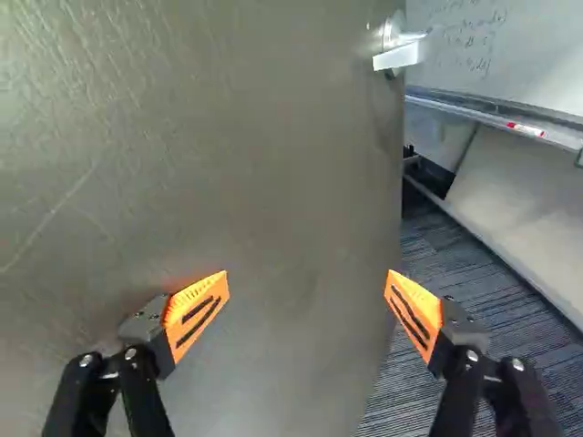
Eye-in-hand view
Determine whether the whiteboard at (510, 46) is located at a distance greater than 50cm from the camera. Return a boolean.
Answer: true
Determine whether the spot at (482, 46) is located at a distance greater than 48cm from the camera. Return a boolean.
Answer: true
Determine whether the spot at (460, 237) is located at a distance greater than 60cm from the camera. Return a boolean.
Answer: true
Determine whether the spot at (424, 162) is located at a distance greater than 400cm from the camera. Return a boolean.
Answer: false
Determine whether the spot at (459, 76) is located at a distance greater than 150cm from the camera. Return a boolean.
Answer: false
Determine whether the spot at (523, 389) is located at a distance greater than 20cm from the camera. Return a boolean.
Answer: false
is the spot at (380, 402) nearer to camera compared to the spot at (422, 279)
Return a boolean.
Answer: true
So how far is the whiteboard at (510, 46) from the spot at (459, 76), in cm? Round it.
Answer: 28cm
